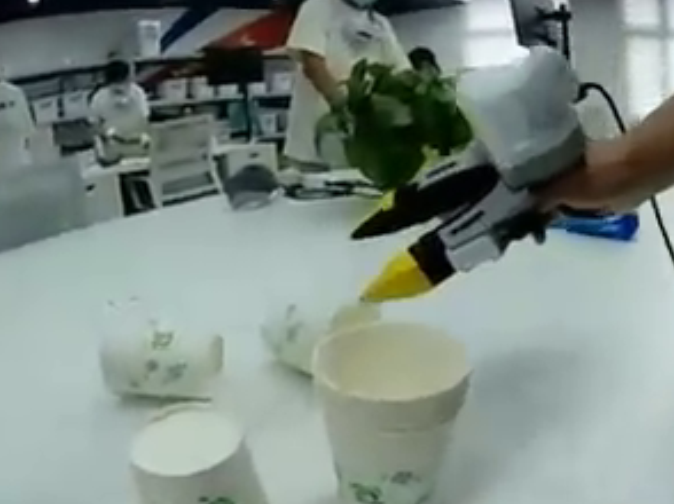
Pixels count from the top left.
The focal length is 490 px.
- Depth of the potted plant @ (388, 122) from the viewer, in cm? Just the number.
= 81.0
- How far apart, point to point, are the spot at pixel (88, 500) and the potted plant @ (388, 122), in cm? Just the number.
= 71.9
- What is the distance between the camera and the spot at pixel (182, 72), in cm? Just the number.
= 546.2
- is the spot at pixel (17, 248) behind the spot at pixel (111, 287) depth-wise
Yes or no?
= Yes.
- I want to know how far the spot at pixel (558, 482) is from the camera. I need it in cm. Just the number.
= 25.2
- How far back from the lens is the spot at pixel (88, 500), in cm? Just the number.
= 25.1
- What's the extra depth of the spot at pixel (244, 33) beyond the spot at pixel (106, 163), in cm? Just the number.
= 298.8
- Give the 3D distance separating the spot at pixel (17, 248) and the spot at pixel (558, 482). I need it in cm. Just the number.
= 113.9
